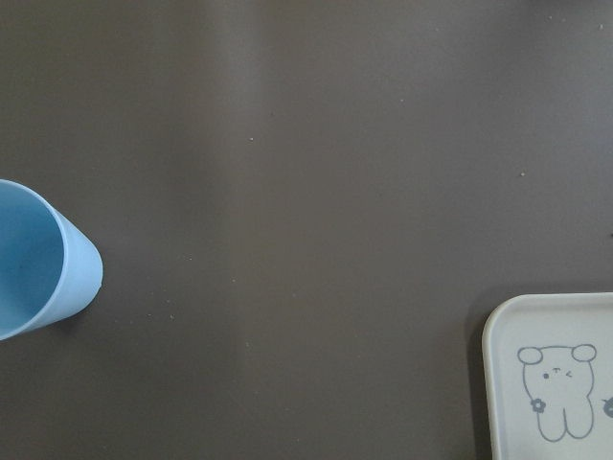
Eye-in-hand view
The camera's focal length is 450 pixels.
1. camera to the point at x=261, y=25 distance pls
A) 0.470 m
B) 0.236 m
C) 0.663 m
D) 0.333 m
D
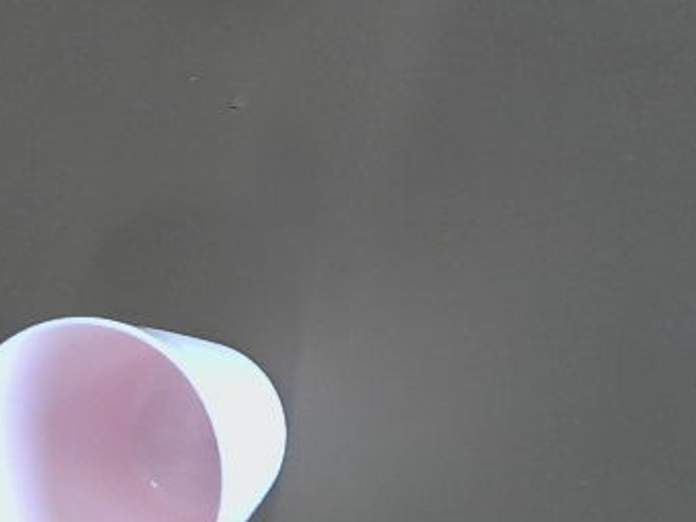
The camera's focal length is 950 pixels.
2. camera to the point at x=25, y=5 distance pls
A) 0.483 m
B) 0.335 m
B
